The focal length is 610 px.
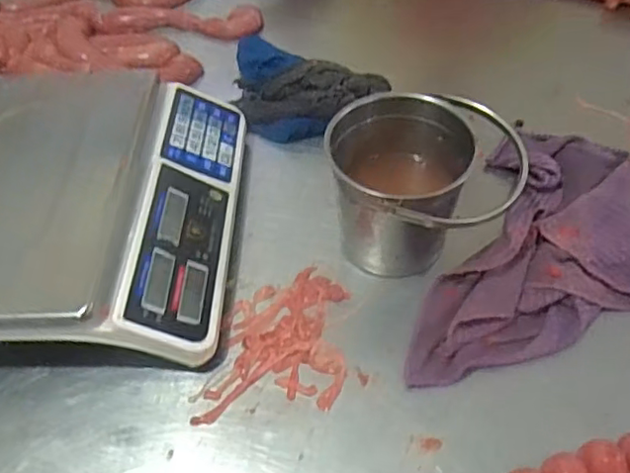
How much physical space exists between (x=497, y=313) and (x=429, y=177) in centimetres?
15.0

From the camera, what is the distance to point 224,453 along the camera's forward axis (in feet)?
1.658

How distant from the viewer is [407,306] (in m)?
0.590

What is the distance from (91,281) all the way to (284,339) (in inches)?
6.99

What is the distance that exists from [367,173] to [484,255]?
5.54 inches

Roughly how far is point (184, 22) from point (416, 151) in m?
0.436

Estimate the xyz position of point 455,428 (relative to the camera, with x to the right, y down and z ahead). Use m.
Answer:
(0.118, 0.162, 0.511)

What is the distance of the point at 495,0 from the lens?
0.913 metres

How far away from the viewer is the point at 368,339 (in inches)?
22.20

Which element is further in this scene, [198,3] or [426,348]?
[198,3]

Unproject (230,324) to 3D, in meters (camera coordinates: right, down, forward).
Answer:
(-0.080, 0.083, 0.580)

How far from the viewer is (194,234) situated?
1.923 feet

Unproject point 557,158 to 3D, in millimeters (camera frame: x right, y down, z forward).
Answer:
(269, -86, 677)

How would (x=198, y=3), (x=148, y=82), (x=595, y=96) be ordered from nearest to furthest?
(x=148, y=82), (x=595, y=96), (x=198, y=3)

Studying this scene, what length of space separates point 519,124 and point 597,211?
0.555 feet

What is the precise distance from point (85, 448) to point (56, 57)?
53.9 cm

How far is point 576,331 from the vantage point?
1.808ft

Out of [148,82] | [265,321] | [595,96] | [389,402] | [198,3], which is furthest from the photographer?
[198,3]

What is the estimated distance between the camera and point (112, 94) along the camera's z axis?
65.7cm

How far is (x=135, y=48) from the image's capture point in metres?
0.821

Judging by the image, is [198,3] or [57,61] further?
[198,3]

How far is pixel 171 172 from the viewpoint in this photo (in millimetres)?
612
